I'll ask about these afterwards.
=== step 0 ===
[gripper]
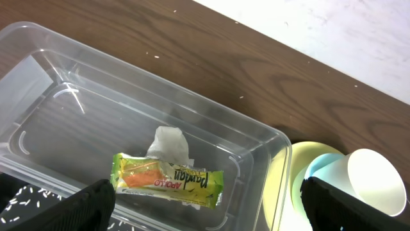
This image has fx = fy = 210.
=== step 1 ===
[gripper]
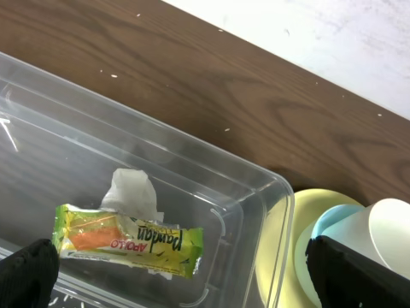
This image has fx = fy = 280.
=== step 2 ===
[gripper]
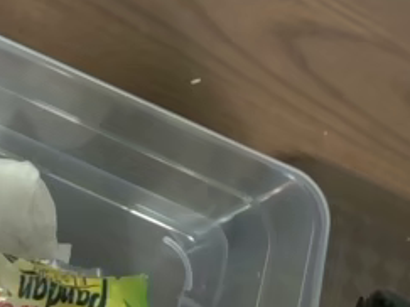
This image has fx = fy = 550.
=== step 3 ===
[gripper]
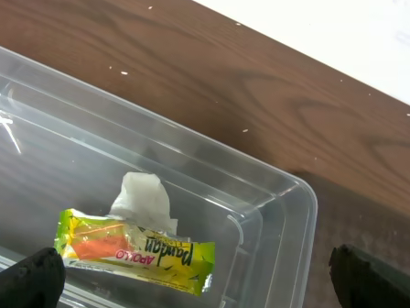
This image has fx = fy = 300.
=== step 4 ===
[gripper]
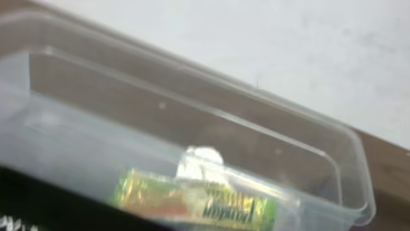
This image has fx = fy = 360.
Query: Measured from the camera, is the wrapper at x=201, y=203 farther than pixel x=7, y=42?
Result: no
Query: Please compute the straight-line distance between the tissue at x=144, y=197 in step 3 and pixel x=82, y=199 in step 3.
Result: 7.0 cm
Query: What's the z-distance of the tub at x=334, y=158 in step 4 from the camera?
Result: 33.4 cm
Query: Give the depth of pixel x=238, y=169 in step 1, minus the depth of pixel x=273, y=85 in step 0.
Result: -14.3 cm
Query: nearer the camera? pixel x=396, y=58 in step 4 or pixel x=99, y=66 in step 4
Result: pixel x=99, y=66 in step 4
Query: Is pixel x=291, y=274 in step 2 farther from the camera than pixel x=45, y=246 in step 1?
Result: yes
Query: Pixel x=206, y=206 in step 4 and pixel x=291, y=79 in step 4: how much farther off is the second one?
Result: 34.3 cm
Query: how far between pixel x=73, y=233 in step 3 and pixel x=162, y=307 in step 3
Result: 10.3 cm
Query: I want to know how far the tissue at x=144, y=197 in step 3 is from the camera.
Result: 26.4 cm
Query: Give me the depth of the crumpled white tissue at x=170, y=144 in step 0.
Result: 26.7 cm
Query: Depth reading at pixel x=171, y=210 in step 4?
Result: 28.0 cm
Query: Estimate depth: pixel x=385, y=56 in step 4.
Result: 54.6 cm
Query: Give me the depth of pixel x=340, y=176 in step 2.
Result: 38.1 cm
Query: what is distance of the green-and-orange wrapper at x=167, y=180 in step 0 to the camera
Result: 24.2 cm
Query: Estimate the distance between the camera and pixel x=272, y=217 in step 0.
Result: 20.1 cm
